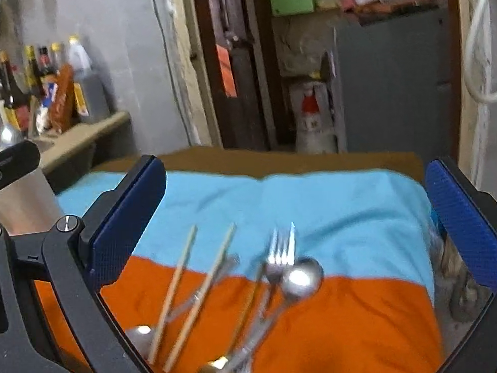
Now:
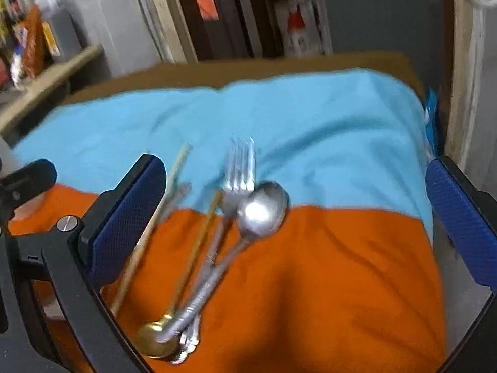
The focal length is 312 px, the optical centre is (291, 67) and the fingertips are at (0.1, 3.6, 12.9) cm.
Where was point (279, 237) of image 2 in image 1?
[316, 299]
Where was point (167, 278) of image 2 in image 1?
[223, 329]
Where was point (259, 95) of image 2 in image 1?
[296, 187]
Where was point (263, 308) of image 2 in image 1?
[304, 350]
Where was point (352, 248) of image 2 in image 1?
[372, 306]
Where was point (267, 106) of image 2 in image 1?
[303, 197]
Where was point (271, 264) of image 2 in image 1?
[310, 319]
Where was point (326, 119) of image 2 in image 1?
[353, 210]
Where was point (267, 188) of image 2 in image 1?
[306, 262]
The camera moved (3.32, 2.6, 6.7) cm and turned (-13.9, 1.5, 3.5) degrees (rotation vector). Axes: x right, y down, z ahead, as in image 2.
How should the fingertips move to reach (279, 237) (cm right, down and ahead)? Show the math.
In image 1: (316, 299)
Lens distortion: too large to triangulate
Depth ≈ 18.4 cm
Right of the camera ≈ -0.8 cm
Down from the camera ≈ 11.2 cm
From the fingertips = (right, down, depth) - fingertips = (-0.8, 11.2, 18.4) - (0.1, 3.6, 12.9) = (-0.9, 7.6, 5.5) cm
If I closed now, would that point be between the fingertips? no
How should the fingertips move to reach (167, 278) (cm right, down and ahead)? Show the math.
In image 1: (223, 329)
Lens distortion: too large to triangulate
Depth ≈ 16.1 cm
Right of the camera ≈ -8.3 cm
Down from the camera ≈ 14.1 cm
From the fingertips = (right, down, depth) - fingertips = (-8.3, 14.1, 16.1) - (0.1, 3.6, 12.9) = (-8.4, 10.5, 3.2) cm
If I closed now, would that point be between the fingertips? no
